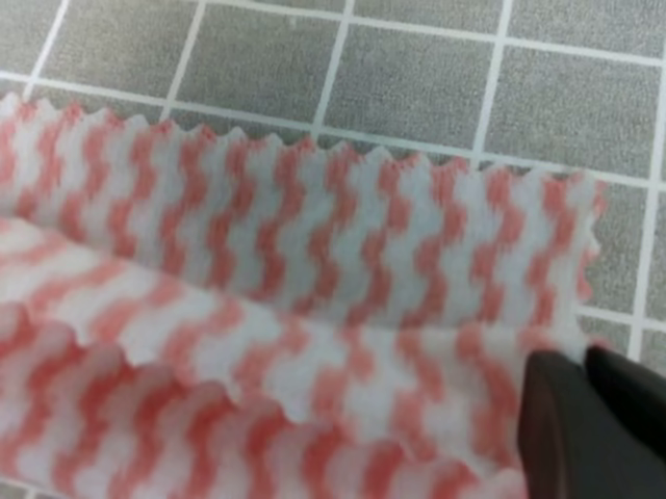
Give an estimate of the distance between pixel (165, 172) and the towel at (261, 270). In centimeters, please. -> 3.9 cm
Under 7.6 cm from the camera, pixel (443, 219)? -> no
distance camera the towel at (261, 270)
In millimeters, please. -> 163 mm
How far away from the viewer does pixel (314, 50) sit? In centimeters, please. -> 19.0 cm
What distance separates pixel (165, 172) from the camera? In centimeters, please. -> 17.2 cm
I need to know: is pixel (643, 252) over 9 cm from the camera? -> yes
